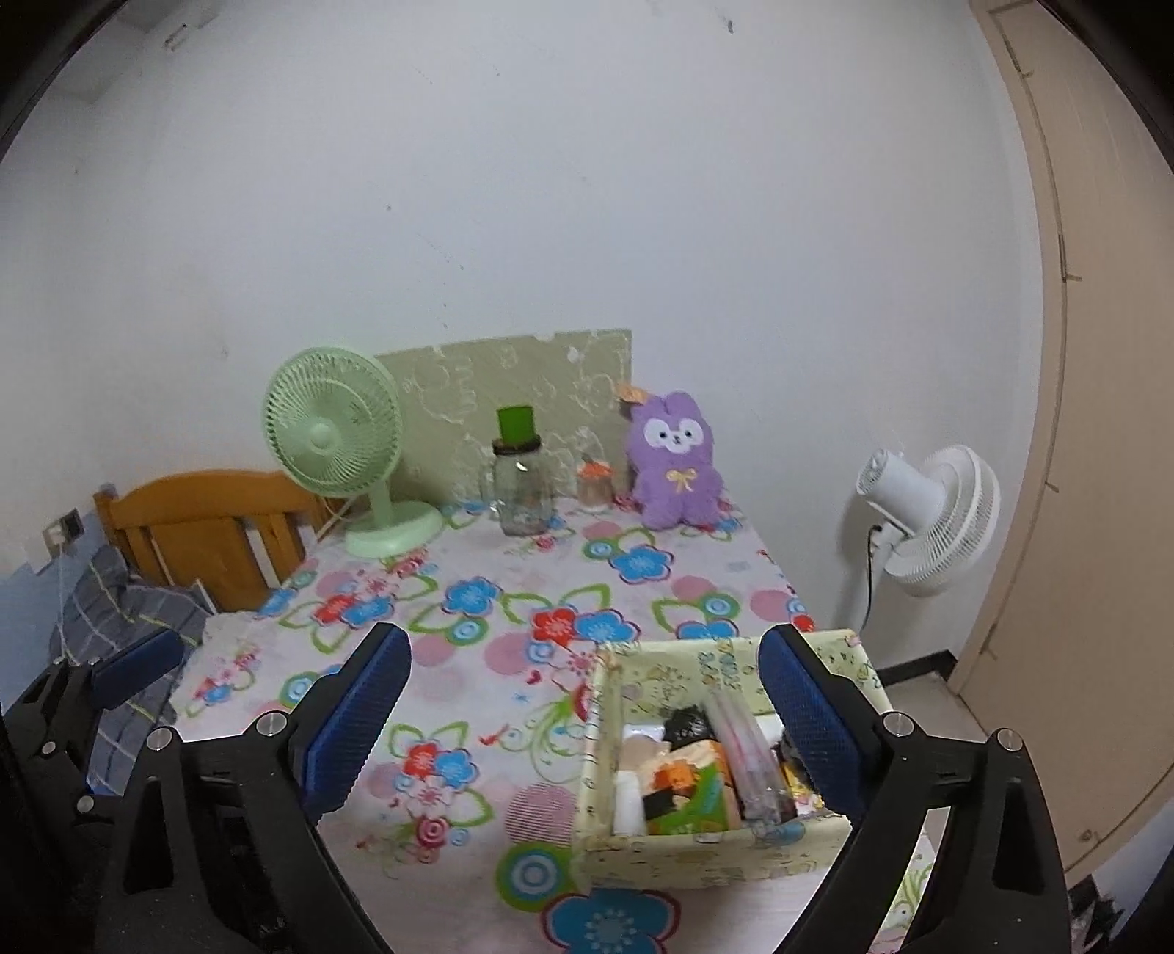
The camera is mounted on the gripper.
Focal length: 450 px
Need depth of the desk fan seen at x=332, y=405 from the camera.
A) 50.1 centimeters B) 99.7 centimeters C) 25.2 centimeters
A
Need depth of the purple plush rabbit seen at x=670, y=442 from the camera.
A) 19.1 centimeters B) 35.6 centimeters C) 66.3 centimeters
C
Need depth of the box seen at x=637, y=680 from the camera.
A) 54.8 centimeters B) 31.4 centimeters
B
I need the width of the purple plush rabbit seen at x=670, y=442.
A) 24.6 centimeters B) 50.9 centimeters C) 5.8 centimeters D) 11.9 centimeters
D
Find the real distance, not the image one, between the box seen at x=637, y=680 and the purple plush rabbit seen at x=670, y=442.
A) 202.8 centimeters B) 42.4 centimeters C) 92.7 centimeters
B
